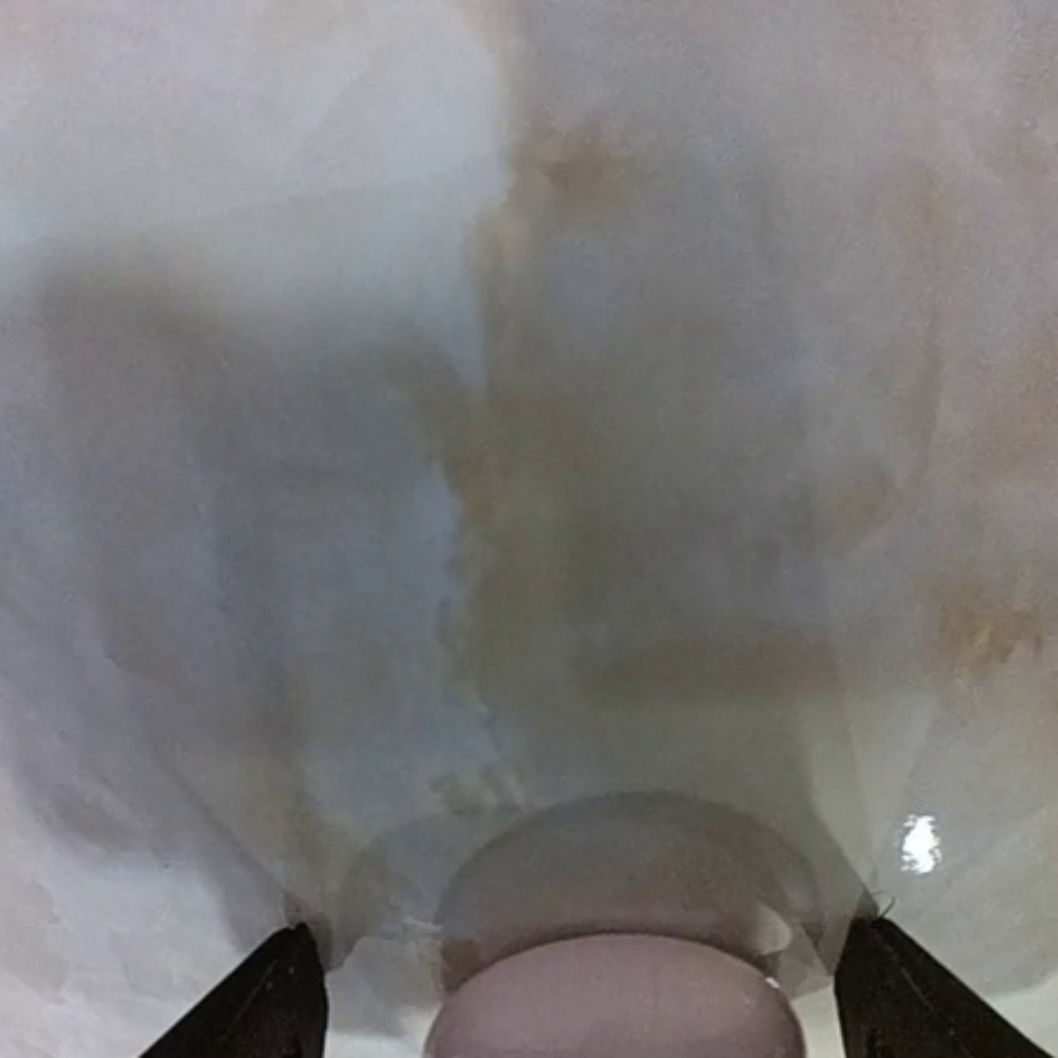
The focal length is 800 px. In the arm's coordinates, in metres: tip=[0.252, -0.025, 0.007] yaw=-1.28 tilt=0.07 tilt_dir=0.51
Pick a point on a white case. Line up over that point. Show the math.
White case: at (617, 1045)
Going straight down, the gripper lands at: (581, 974)
Error right in the image ≈ 0.004 m
Error up in the image ≈ 0.011 m, ignoring height (the point only appears below the landing spot because of the viewpoint)
Image right, in the arm's axes = (cos(yaw), sin(yaw)) = (cos(-1.28), sin(-1.28)) = (0.287, -0.958)
Image up, in the arm's axes = (-sin(yaw), cos(yaw)) = (0.958, 0.287)
Move = error right × image right + error up × image up = 0.004 × (0.287, -0.958) + 0.011 × (0.958, 0.287) = (0.012, -0.001) m
New position = tip + move = (0.252, -0.025) + (0.012, -0.001) = (0.264, -0.026) m
Length of the move = √(0.012² + (-0.001)²) = 0.012 m
Lined up before the move (within 0.02 m)? 0.012 < 0.02, so yes
